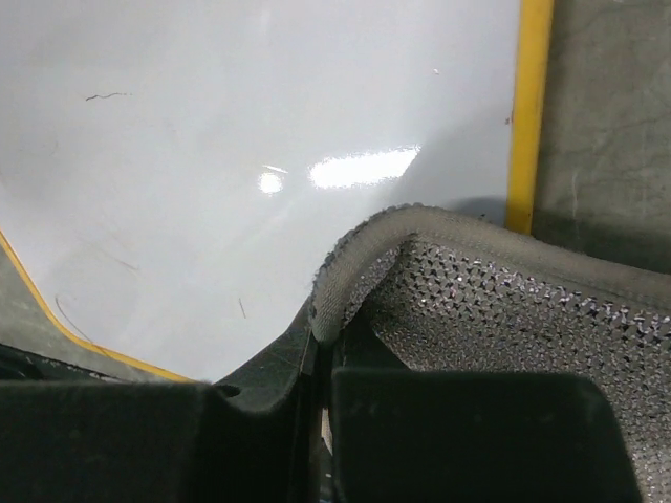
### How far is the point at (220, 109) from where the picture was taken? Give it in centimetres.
14.1 cm.

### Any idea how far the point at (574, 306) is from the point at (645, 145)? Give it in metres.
0.038 m.

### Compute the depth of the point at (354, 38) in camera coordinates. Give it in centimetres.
11.0 cm.

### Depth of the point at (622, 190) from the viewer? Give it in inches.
3.9 in.

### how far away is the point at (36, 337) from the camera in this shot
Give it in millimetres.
346 mm.

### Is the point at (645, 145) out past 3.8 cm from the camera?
Yes.

